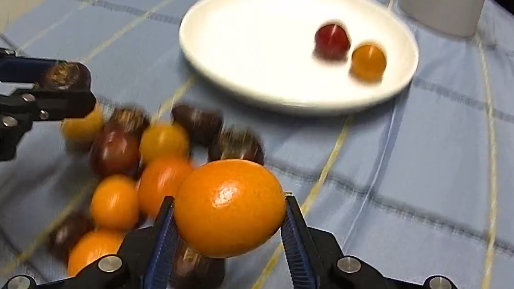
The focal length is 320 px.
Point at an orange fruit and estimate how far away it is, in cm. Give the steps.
Position in the image: (230, 209)
Edges: (174, 215), (285, 201)
Size in the image = sqrt((285 - 174)^2 + (215 - 201)^2) = 112 px
True size: about 3.8 cm
Depth = focal length * true size / size in the image = 320 * 3.8 / 112 = 10.9 cm
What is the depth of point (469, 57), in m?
0.333
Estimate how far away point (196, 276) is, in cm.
16.3
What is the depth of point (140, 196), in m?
0.195
